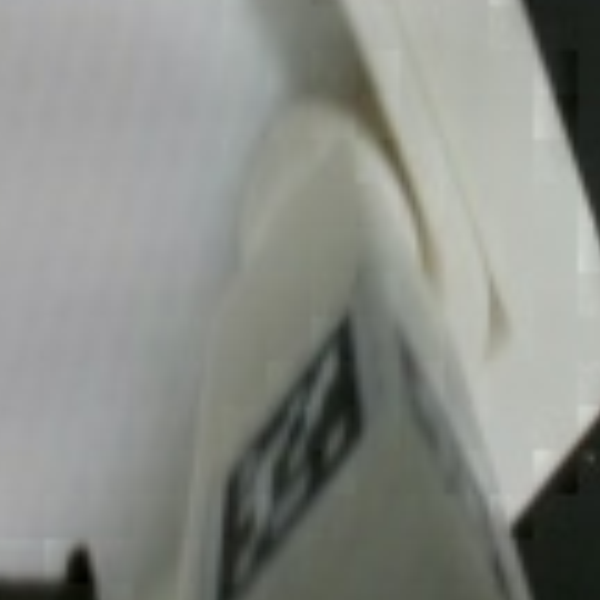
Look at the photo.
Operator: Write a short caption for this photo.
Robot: A blurry close-up of pale, angular parts, one with a black-and-white patterned marker on it.
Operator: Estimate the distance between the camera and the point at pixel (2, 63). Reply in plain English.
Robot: 6.9 inches from the camera.
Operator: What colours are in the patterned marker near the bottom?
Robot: Black and white
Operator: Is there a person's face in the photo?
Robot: No, there is no face in view.
